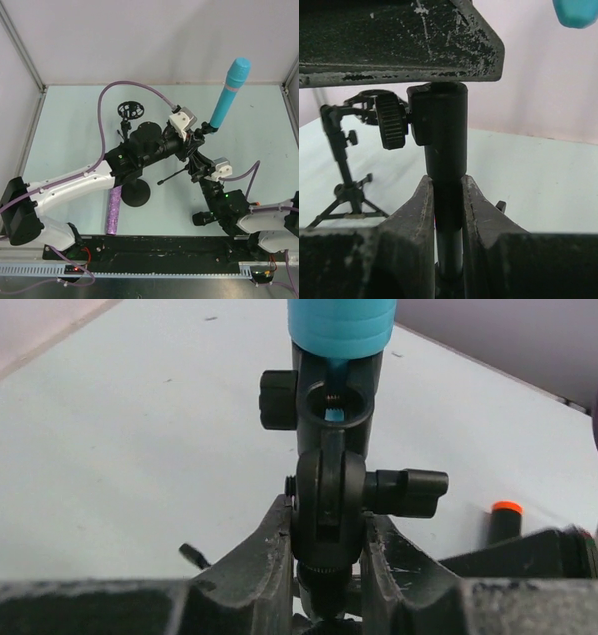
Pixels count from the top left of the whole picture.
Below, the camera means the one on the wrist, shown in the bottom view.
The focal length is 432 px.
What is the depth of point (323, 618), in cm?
15.3
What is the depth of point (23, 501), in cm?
44.8
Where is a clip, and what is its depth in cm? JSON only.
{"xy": [337, 403], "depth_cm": 12.7}
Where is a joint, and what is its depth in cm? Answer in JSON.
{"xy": [330, 492], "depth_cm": 11.6}
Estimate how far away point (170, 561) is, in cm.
42.7
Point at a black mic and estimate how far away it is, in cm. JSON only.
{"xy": [505, 519], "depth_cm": 45.1}
